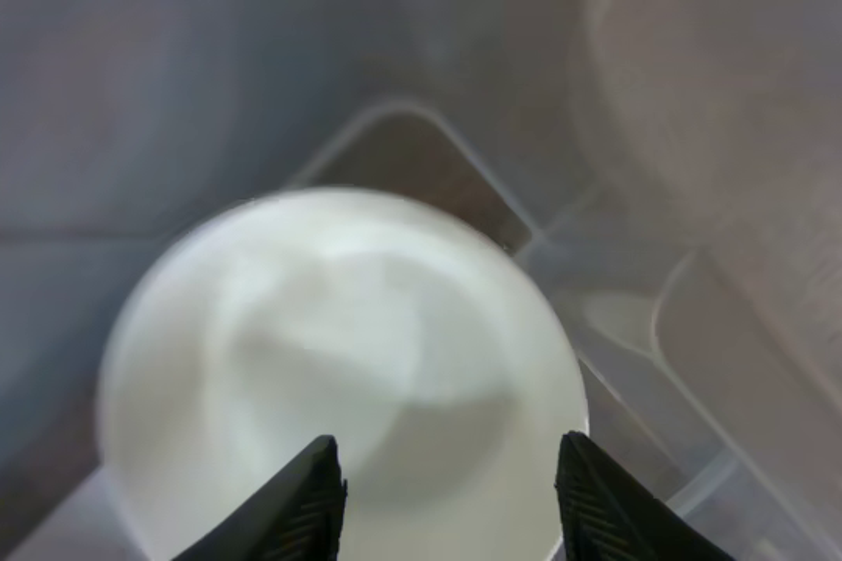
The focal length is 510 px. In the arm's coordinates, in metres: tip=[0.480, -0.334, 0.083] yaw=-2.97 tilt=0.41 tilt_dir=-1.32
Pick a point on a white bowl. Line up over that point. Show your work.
White bowl: pixel (334, 317)
Going straight down, the gripper lands at: (460, 374)
Error right in the image ≈ -0.041 m
Error up in the image ≈ 0.018 m
Image right, in the arm's axes = (cos(yaw), sin(yaw)) = (cos(-2.97), sin(-2.97)) = (-0.985, -0.171)
Image up, in the arm's axes = (-sin(yaw), cos(yaw)) = (0.171, -0.985)
Move = error right · image right + error up · image up = -0.041 · (-0.985, -0.171) + 0.018 · (0.171, -0.985) = (0.043, -0.011) m
New position = tip + move = (0.480, -0.334) + (0.043, -0.011) = (0.523, -0.345) m
Length of the move = √(0.043² + (-0.011)²) = 0.044 m
Lined up already (within 0.02 m)? 0.044 ≥ 0.02, so no
